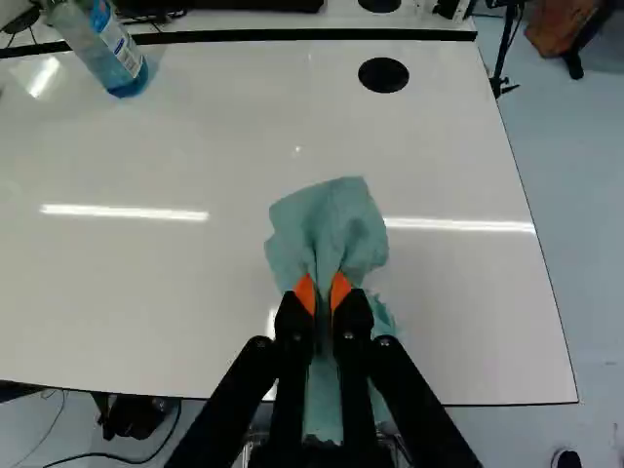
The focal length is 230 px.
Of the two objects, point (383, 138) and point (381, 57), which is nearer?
point (383, 138)

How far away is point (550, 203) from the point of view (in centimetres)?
117.8

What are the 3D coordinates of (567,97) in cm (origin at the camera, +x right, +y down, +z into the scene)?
(156.3, -92.4, 140.9)

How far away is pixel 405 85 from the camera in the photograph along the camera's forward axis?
403mm

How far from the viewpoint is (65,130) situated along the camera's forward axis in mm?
352

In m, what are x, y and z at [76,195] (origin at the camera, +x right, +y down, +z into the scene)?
(-0.339, -0.065, 0.313)

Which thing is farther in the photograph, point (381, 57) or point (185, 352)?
point (381, 57)

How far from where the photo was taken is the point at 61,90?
38.2 centimetres

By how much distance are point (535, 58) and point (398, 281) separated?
2257mm

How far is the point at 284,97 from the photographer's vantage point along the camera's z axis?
39.2 centimetres

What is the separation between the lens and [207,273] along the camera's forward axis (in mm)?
288

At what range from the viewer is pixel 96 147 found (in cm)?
34.1

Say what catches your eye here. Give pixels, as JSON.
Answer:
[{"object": "towel", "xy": [333, 226]}]

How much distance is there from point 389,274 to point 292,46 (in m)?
0.456

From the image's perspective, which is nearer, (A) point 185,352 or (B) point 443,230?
(A) point 185,352

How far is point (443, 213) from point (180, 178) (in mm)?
370

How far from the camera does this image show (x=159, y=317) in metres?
0.265

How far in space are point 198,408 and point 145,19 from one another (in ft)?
3.938
